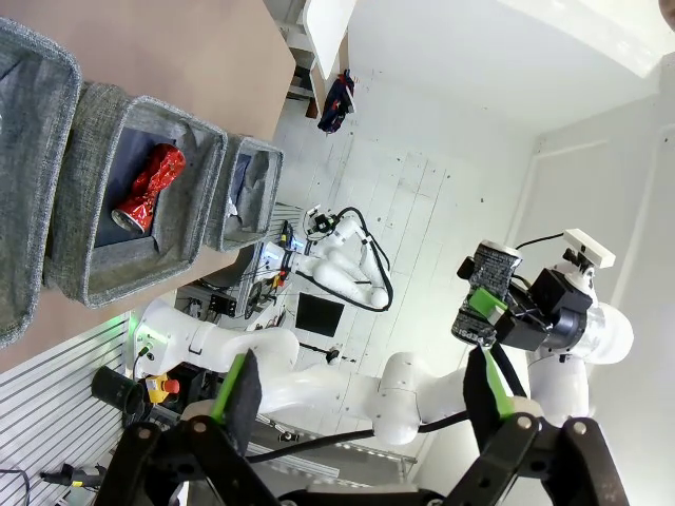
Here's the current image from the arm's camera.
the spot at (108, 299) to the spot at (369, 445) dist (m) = 4.42
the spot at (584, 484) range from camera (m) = 0.07
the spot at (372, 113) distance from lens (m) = 3.59
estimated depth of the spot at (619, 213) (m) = 1.98
